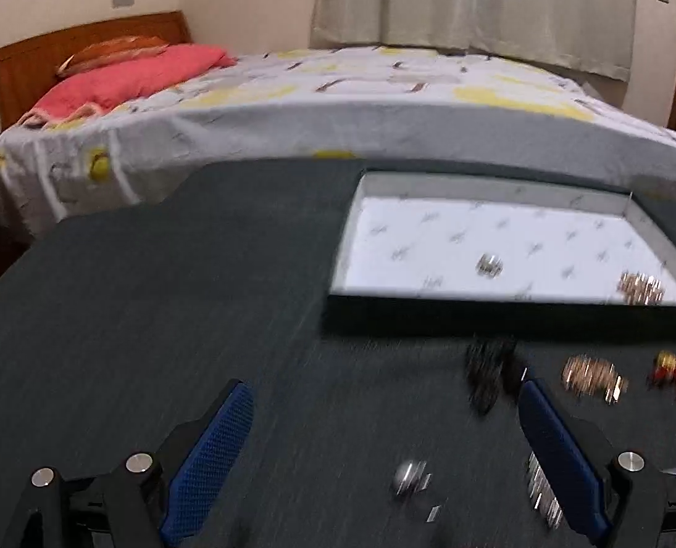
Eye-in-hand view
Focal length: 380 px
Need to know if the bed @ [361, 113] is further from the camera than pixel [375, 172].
yes
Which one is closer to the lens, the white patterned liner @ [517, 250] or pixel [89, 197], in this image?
white patterned liner @ [517, 250]
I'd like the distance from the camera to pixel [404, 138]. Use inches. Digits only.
22.4
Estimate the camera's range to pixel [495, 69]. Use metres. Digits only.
1.110
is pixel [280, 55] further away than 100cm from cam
yes
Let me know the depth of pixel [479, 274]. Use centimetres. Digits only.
29.2
